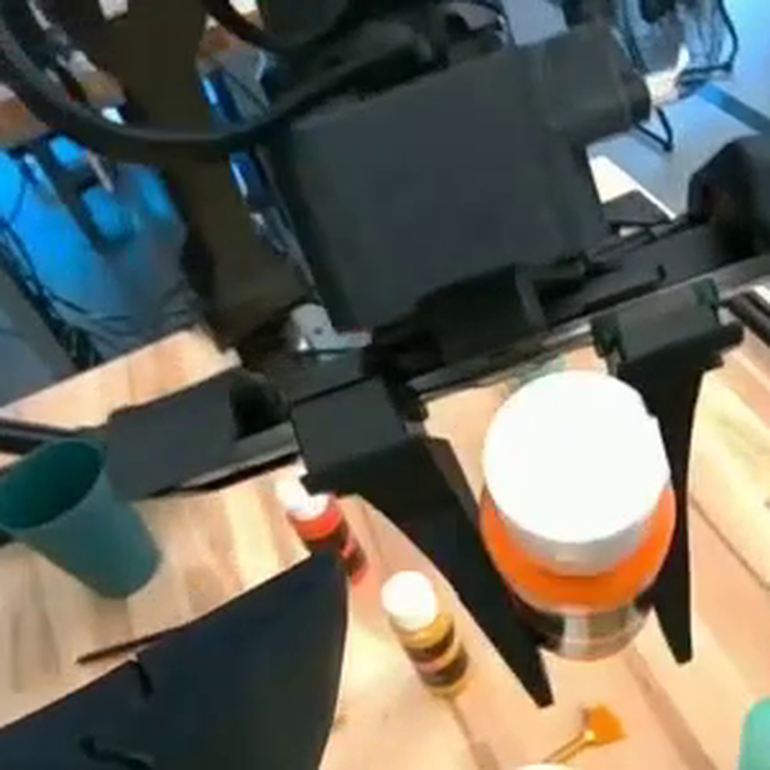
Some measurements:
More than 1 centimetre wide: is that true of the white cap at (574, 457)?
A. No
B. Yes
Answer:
B. Yes
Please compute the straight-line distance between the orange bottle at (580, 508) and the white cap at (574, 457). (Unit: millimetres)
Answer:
8 millimetres.
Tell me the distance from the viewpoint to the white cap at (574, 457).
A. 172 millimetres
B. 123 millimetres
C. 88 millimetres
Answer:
B. 123 millimetres
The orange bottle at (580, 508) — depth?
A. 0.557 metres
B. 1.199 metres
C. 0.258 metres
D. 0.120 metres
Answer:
D. 0.120 metres
